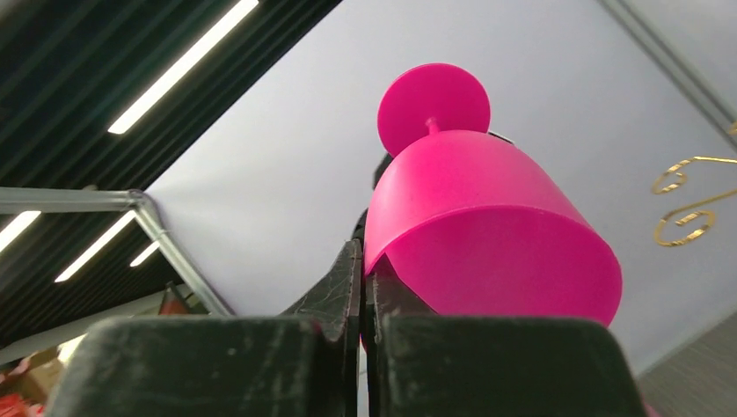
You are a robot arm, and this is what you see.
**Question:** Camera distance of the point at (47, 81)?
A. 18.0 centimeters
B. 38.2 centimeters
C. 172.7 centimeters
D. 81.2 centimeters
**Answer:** C

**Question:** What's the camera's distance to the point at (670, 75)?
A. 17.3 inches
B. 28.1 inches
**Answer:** B

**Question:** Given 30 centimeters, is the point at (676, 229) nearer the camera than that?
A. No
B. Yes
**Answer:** A

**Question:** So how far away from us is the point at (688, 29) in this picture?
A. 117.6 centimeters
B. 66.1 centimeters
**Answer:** B

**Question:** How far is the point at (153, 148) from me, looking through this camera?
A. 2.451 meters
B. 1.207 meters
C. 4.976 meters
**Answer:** A

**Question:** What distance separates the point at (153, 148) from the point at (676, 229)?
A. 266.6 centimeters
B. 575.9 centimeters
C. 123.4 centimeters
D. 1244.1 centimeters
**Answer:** A

